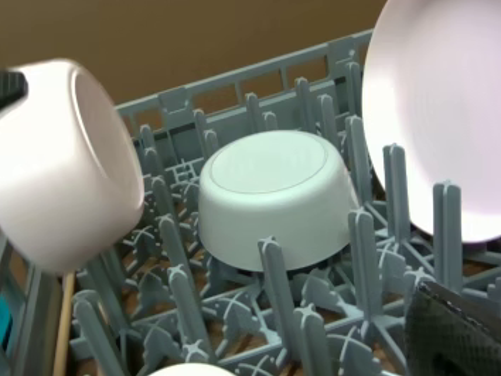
### how far left or right do the fingers have to go to be in line with the white bowl located at (50, 150)
In cm, please. Just the number. Count right as positive.
-5.7

### In order to align with the grey dish rack located at (357, 287), should the arm translate left or right?
right

### Relative to my fingertips, how far to the side is the plate located at (483, 81), in cm? Just the number. Count right as positive.
+18.7

